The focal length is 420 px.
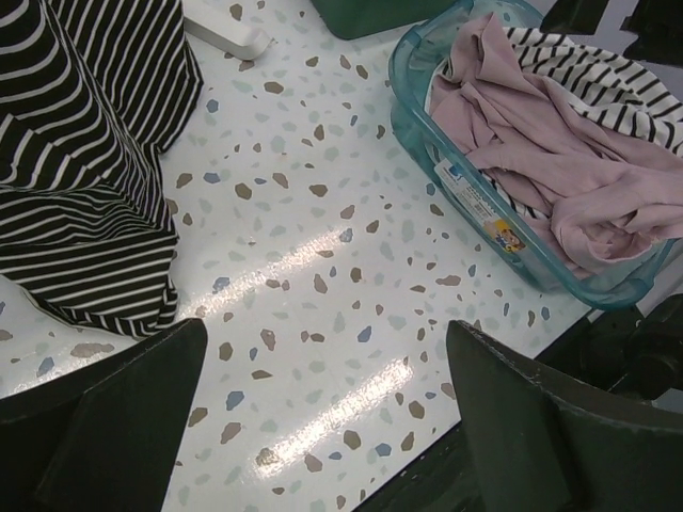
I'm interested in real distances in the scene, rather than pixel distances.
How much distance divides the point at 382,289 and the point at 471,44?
309 millimetres

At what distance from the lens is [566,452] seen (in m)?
0.07

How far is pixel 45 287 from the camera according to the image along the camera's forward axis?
1.023 ft

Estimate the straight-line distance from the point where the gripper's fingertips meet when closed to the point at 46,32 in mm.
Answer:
176

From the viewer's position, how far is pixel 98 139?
0.22m

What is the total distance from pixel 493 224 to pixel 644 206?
0.16 metres

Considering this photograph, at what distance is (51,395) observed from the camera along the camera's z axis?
80mm

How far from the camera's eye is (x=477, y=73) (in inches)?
18.98

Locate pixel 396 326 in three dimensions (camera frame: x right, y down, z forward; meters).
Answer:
(0.049, 0.069, 0.424)

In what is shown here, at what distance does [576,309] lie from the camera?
498mm

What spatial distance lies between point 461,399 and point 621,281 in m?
0.42

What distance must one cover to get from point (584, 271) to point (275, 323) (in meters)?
0.34

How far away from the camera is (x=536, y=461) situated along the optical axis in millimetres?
81

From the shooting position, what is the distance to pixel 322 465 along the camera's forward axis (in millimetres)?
368

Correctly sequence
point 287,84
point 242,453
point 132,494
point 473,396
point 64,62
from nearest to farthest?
1. point 132,494
2. point 473,396
3. point 64,62
4. point 242,453
5. point 287,84

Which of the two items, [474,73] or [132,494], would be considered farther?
[474,73]

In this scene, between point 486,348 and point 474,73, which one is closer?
point 486,348

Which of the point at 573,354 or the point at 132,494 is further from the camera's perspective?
the point at 573,354

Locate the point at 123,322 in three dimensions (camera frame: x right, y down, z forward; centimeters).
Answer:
(-18.2, 5.1, 33.3)

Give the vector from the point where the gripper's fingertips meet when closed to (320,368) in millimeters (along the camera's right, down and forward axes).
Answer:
(-18, 78, 242)

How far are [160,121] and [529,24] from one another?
1.417 feet

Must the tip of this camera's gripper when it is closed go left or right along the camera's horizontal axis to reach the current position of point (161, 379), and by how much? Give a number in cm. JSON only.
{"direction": "left", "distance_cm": 4.2}

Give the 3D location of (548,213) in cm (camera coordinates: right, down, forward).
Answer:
(23.3, -5.3, 48.4)

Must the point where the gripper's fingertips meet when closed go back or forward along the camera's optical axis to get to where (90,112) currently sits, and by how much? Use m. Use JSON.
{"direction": "forward", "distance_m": 0.062}

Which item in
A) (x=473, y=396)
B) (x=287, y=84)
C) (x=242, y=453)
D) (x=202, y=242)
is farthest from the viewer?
(x=287, y=84)

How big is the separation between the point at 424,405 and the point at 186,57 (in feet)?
1.36

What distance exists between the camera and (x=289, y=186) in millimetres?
431
